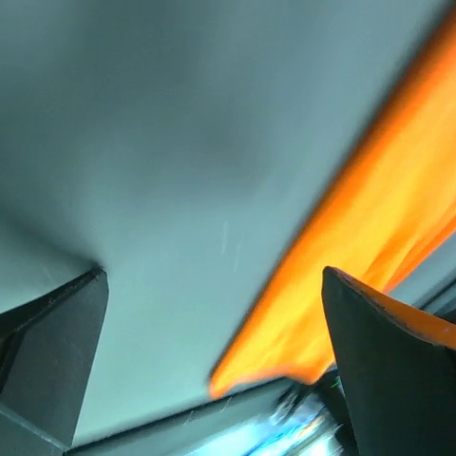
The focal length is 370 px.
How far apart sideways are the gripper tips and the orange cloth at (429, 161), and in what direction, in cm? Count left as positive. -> -11.6
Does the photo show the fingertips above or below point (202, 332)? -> above
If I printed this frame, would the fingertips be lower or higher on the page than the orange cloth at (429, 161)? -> lower
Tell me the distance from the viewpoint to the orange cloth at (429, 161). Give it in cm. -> 19.7
